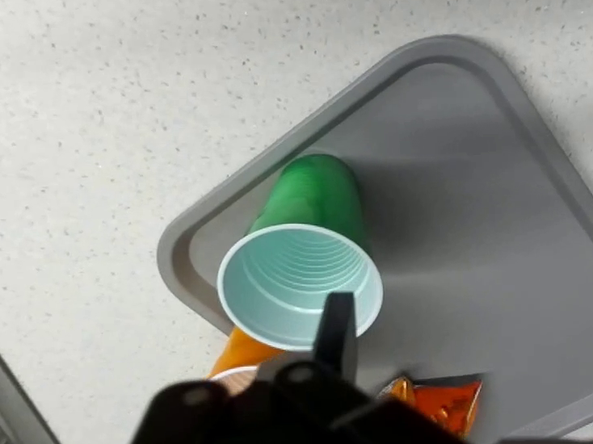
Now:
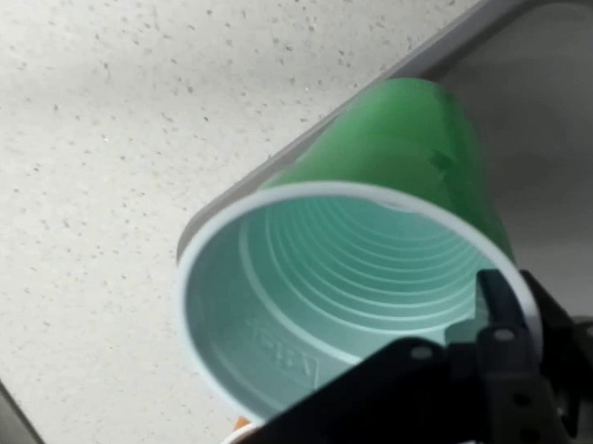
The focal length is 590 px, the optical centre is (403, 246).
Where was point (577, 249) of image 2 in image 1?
[469, 240]
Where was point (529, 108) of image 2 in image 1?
[421, 136]
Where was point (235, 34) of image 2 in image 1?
[198, 87]
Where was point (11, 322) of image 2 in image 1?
[18, 315]
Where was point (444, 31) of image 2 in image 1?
[353, 84]
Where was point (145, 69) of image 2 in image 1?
[130, 114]
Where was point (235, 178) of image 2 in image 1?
[201, 193]
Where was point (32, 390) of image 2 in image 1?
[35, 372]
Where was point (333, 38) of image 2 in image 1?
[272, 89]
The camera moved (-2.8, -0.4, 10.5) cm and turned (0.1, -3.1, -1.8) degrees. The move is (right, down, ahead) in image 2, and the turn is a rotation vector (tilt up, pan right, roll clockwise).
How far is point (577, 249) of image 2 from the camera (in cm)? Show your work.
Match in image 1: (469, 240)
Lens distortion: small
Corrected for the turn = (469, 240) rotated by (-0.1, 3.1, 1.8) degrees = (502, 244)
Disparity in x = 502 - 577 = -75 px
Pixels from centre = 502 - 403 = 99 px
Depth = (focal length * move right - pixels from centre * move ahead) / disparity = (590 * (-2.8) - 99 * 10.5) / (-75) = (-1652 - 1039.5) / (-75) = -2691.5 / (-75) = 35.9 cm
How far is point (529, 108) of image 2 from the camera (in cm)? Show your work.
Match in image 1: (421, 136)
Lens distortion: small
Corrected for the turn = (421, 136) rotated by (-0.1, 3.1, 1.8) degrees = (456, 138)
Disparity in x = 456 - 529 = -73 px
Pixels from centre = 456 - 403 = 53 px
Depth = (focal length * move right - pixels from centre * move ahead) / disparity = (590 * (-2.8) - 53 * 10.5) / (-73) = (-1652 - 556.5) / (-73) = -2208.5 / (-73) = 30.3 cm
